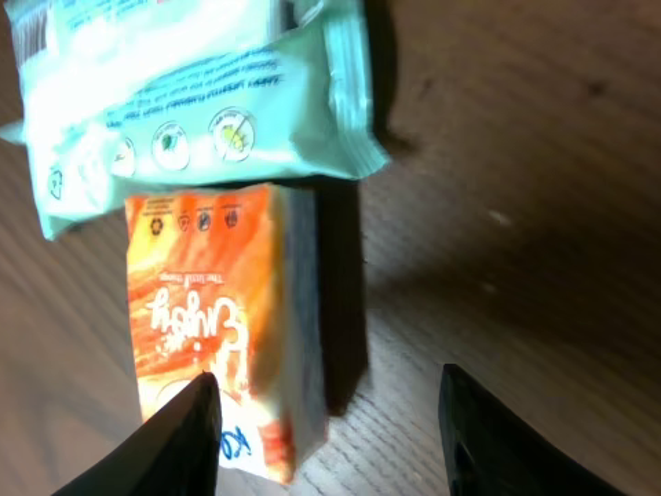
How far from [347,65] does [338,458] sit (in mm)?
111

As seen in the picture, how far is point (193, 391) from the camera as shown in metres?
0.08

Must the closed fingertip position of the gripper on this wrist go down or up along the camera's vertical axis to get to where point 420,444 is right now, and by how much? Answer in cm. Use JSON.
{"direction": "down", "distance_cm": 2.1}

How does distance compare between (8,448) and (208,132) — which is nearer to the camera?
(208,132)

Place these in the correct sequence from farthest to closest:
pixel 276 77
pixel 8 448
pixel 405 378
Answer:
pixel 8 448 > pixel 405 378 > pixel 276 77

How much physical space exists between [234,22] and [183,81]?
0.066 ft

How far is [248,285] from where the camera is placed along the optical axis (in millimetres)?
103

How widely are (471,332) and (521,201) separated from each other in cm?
3.6

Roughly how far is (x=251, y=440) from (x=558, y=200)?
9.3 centimetres

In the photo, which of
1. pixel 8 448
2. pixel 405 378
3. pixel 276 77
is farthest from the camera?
pixel 8 448

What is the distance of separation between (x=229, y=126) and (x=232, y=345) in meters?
0.05

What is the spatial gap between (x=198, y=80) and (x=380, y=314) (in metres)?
0.08

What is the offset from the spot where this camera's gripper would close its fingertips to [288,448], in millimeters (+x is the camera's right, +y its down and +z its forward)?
(-8, 15, 14)

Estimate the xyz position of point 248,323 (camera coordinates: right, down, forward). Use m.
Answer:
(-0.019, 0.017, 0.103)

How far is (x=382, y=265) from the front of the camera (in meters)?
0.12

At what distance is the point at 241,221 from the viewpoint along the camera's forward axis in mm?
103

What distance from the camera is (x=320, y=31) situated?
104mm

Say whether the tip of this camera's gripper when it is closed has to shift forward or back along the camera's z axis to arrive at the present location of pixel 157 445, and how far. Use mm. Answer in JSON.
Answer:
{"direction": "back", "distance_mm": 31}

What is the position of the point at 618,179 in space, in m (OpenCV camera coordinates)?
(0.066, -0.016, 0.103)

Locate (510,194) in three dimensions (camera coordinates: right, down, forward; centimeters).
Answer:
(4.4, -1.3, 11.1)

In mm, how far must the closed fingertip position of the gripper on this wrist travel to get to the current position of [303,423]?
25

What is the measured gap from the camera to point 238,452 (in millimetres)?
109

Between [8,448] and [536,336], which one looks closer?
[536,336]

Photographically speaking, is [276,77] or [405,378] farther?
[405,378]

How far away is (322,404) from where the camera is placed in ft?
0.43

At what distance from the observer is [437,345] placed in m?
0.12

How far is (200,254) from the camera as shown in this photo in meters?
0.11
